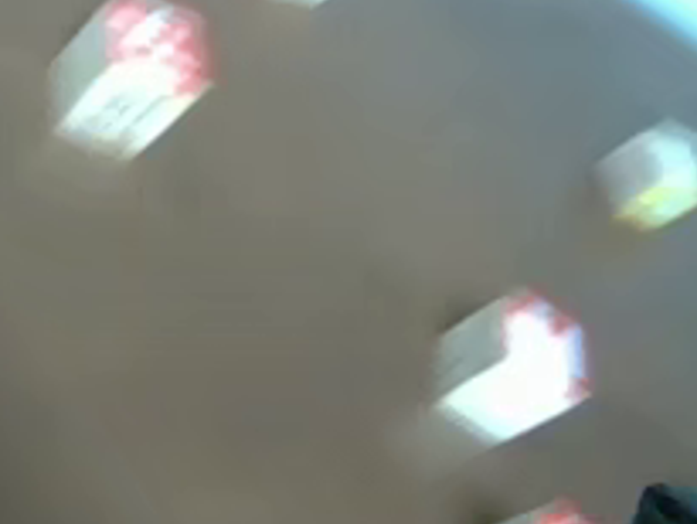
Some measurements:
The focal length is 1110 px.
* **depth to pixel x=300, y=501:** 316 mm.
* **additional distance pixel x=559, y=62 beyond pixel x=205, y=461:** 305 mm.
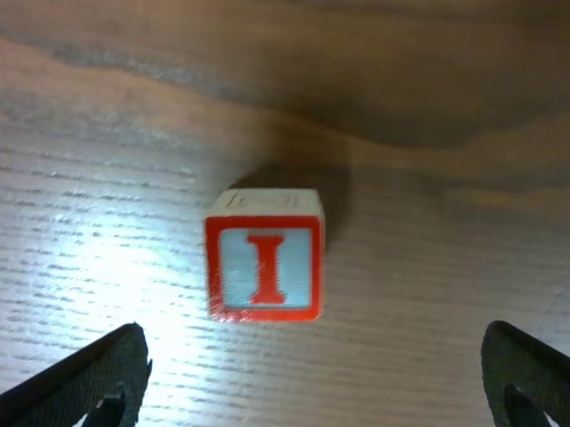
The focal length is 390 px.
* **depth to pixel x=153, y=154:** 122 mm.
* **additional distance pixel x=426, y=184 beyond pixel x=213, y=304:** 21 mm.
